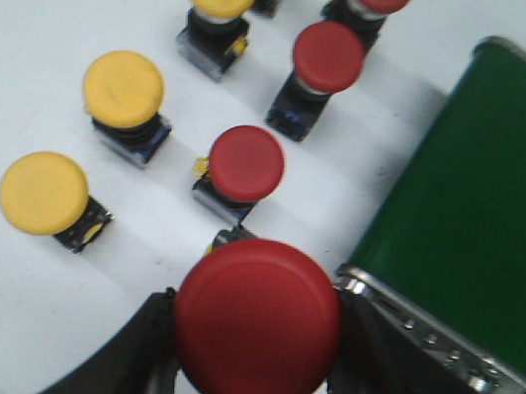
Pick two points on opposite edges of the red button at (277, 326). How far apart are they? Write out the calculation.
True size ≈ 3.8 cm
Endpoints: (175, 326), (339, 326)
Size in pixels = 339 - 175 = 164 px
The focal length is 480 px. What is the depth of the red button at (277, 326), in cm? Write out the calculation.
Distance from the camera = focal length * true size / size in pixels = 480 * 3.8 / 164 = 11.1 cm
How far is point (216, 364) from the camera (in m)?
0.111
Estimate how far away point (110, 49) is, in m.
0.311
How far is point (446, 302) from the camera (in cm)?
24.4
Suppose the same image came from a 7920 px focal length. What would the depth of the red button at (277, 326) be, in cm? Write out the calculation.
Distance from the camera = focal length * true size / size in pixels = 7920 * 3.8 / 164 = 183.5 cm
